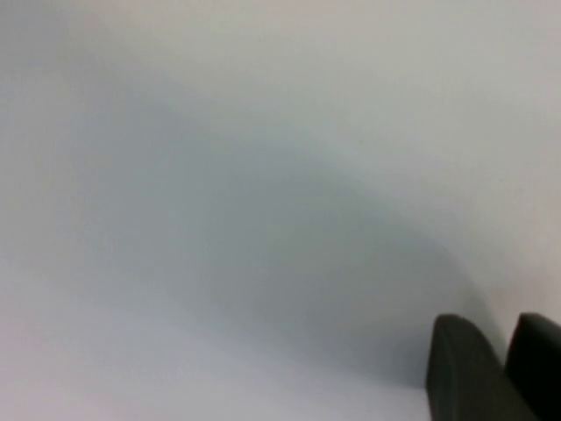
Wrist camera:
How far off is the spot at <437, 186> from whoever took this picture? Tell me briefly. Around 12.1 centimetres.
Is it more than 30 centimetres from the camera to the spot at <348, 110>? No
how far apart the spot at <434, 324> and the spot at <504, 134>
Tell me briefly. That's roughly 4.6 centimetres.
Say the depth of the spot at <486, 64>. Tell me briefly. Its depth is about 12.6 centimetres.
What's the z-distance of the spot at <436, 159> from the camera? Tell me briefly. I'd say 12.2 centimetres.
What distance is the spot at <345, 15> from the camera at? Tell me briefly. I'd estimate 12.8 centimetres.
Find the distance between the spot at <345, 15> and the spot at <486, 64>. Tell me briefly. Approximately 3.5 centimetres.
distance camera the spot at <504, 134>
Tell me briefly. It's 12.3 centimetres away.
